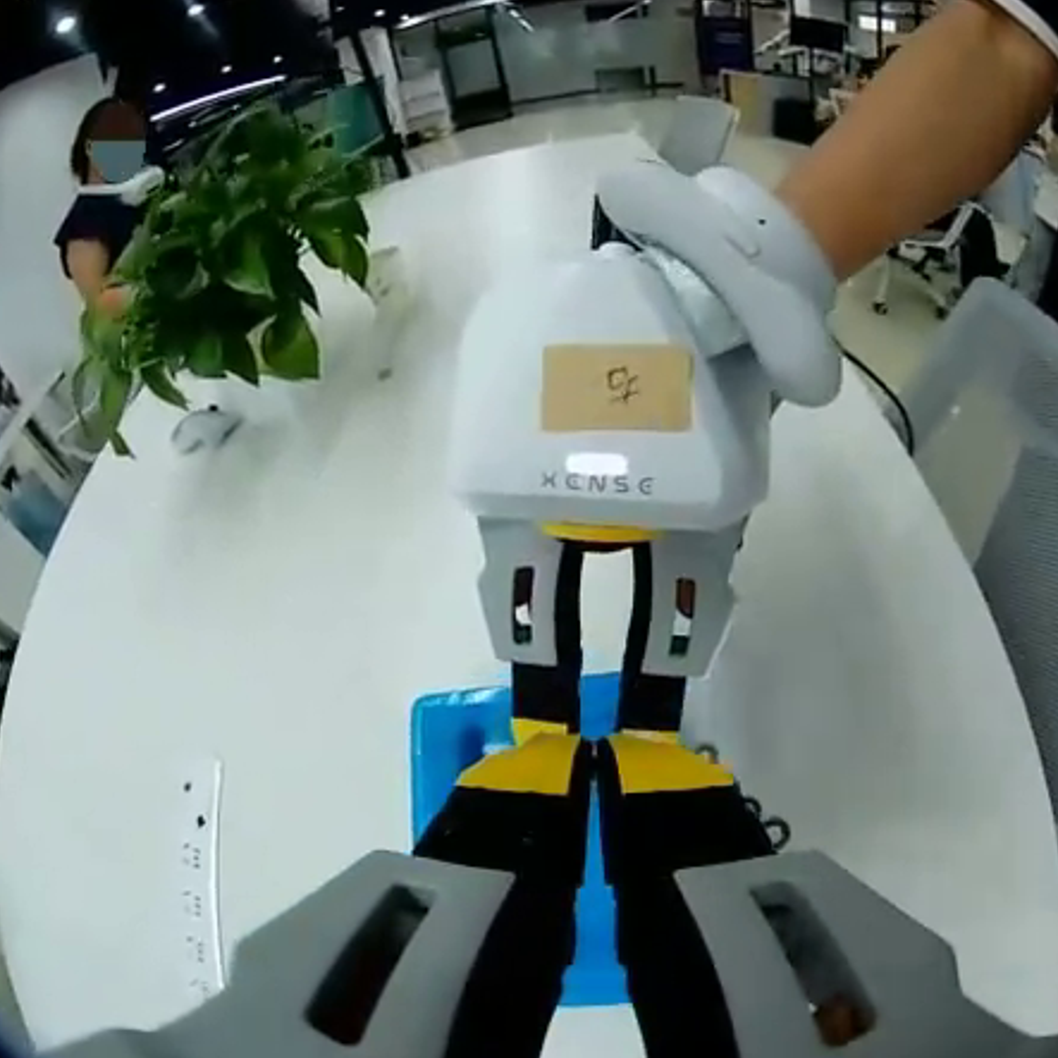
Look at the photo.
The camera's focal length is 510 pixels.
What's the biggest dimension of the tan sticker?
[A] 54 mm
[B] 25 mm
[B]
Which is further off, the tan sticker or the potted plant?
[A] the tan sticker
[B] the potted plant
[B]
